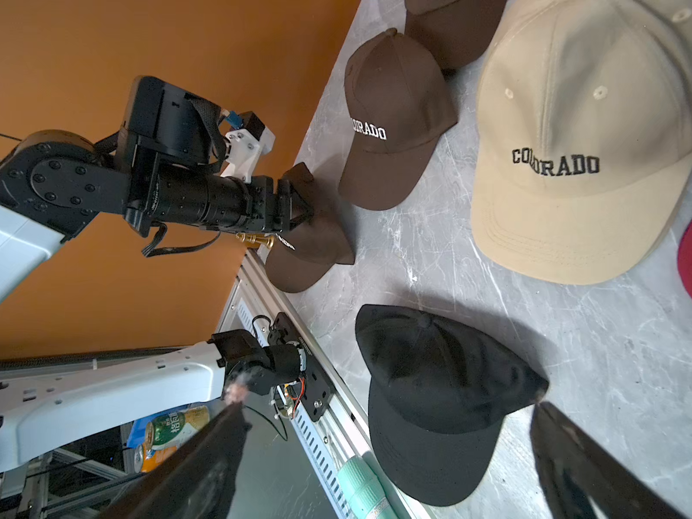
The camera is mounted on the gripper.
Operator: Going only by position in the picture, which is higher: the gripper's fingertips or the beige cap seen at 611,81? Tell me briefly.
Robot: The beige cap seen at 611,81 is higher in the picture.
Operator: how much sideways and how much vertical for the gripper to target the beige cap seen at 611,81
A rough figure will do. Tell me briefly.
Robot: 16 cm right and 10 cm up, roughly.
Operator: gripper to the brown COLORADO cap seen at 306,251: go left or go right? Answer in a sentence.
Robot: I'd say left.
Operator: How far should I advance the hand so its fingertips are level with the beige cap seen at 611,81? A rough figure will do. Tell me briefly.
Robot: Estimated 18 cm.
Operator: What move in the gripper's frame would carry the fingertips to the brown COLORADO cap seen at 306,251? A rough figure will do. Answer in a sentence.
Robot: Move 13 cm left, 12 cm down and 35 cm forward.
